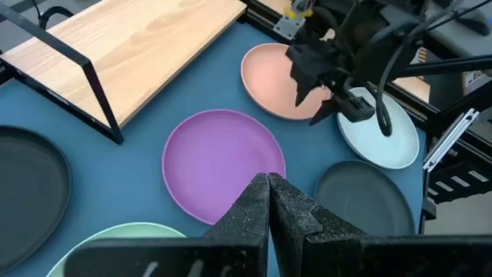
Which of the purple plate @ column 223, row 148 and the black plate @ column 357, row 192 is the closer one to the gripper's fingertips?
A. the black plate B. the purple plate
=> B.
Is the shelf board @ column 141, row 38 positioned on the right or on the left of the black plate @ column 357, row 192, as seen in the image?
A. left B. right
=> A.
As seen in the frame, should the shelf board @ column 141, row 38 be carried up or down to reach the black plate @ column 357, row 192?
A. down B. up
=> A.
